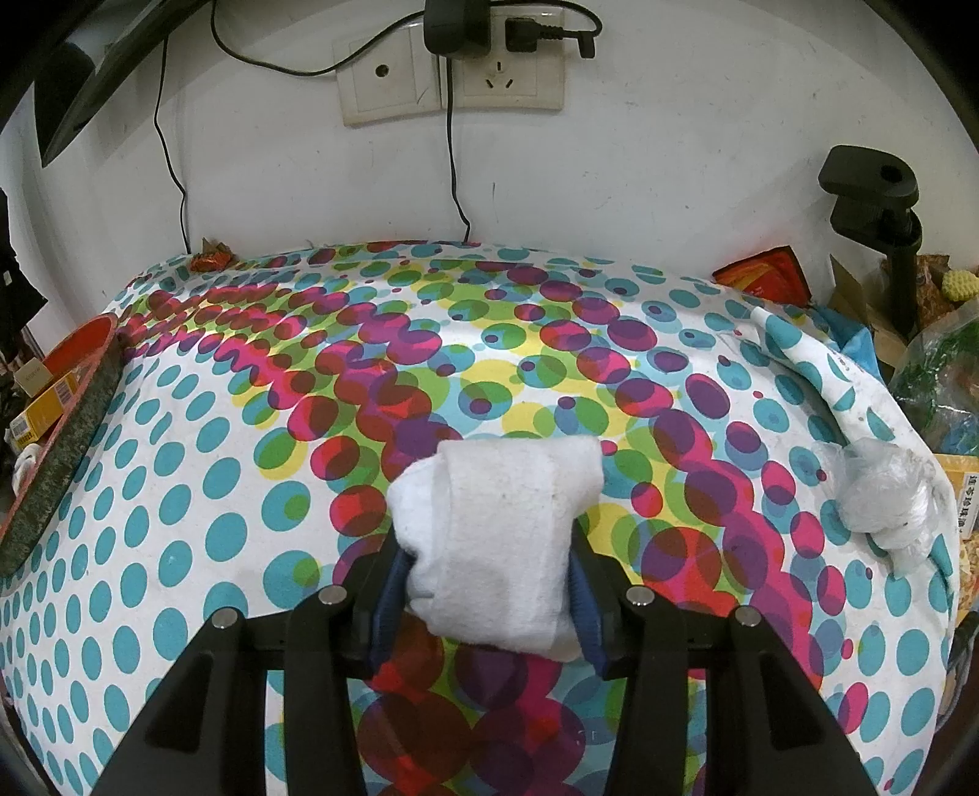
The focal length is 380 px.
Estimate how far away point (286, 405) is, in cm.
18.2
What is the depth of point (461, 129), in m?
0.21
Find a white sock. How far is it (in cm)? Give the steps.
Pixel: (499, 539)
Edge pixels: (393, 524), (569, 548)
Size in pixels = sqrt((569 - 393)^2 + (548 - 524)^2) = 178 px
Actual size: about 4.7 cm
Distance from the camera = focal length * actual size / size in pixels = 380 * 4.7 / 178 = 10.0 cm
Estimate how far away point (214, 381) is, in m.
0.20
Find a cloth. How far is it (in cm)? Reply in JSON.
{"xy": [184, 490], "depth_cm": 14.8}
